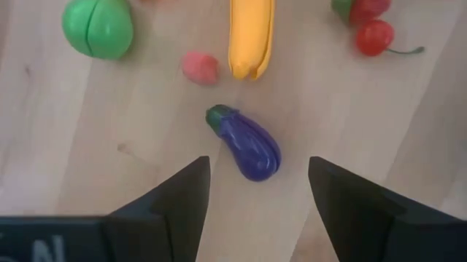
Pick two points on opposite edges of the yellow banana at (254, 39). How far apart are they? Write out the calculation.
Real size ~ 3.1 cm
Opposite edges: (230, 38), (271, 40)
Apparent size = sqrt((271 - 230)**2 + (40 - 38)**2) = 41 px
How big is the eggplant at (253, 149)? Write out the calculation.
Real size ~ 7.1 cm
Opposite edges: (222, 105), (271, 175)
Apparent size = sqrt((271 - 222)**2 + (175 - 105)**2) = 85 px
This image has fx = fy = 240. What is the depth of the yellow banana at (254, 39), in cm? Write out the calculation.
Depth = focal length * real size / apparent size = 240 * 3.1 / 41 = 18.1 cm
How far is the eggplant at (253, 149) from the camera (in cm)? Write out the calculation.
Depth = focal length * real size / apparent size = 240 * 7.1 / 85 = 20.0 cm
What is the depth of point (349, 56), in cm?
19.5
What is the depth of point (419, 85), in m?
0.191
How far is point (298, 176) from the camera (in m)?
0.210
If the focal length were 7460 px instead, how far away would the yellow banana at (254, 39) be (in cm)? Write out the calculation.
Depth = focal length * real size / apparent size = 7460 * 3.1 / 41 = 564.0 cm
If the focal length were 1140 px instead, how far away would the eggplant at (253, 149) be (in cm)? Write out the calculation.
Depth = focal length * real size / apparent size = 1140 * 7.1 / 85 = 95.2 cm
